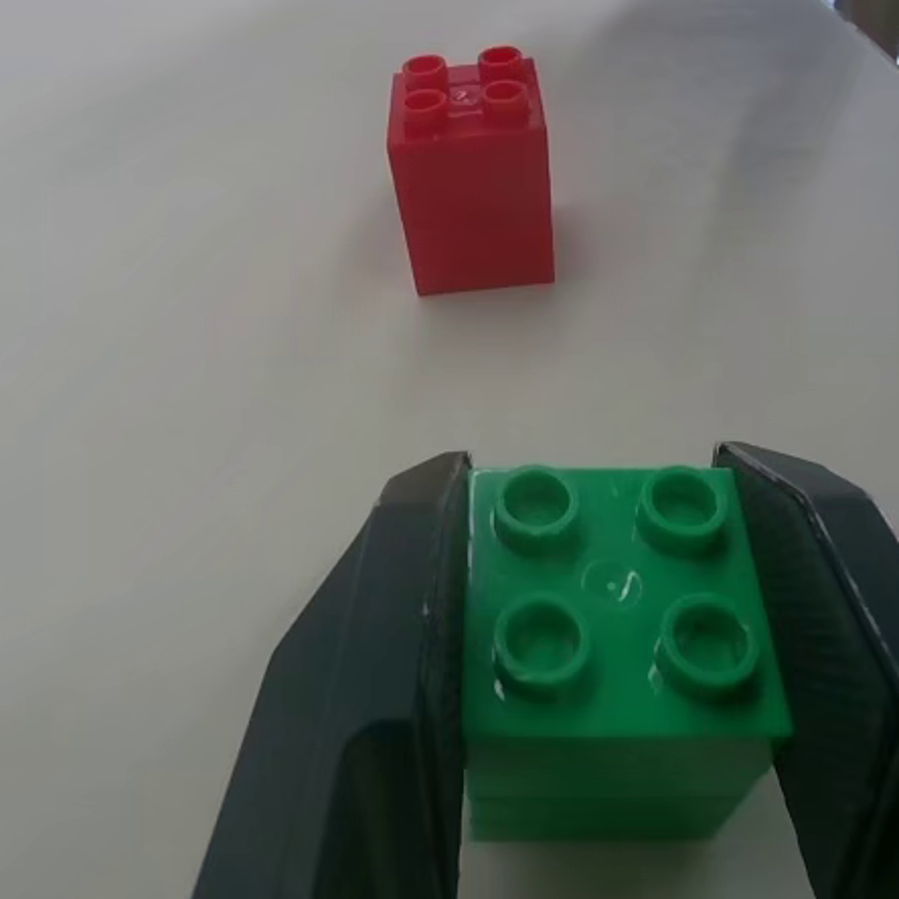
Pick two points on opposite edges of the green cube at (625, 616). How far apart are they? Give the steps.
Physical span ≈ 4.4 cm
Edge pixels: (624, 471), (628, 840)
Span in the image = √((628 − 624)² + (840 − 471)²) = 369 px
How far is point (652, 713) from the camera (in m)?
0.07
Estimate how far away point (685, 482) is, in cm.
8.8
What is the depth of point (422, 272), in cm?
17.4
